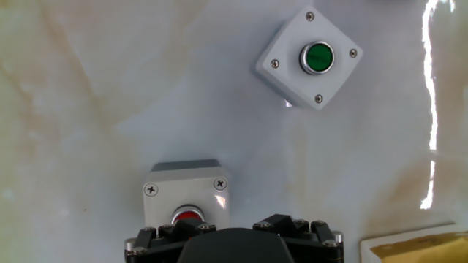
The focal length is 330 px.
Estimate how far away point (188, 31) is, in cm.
35.7
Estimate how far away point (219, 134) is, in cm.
37.6
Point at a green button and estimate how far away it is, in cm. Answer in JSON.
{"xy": [319, 58], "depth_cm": 29.3}
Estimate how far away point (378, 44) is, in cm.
38.8
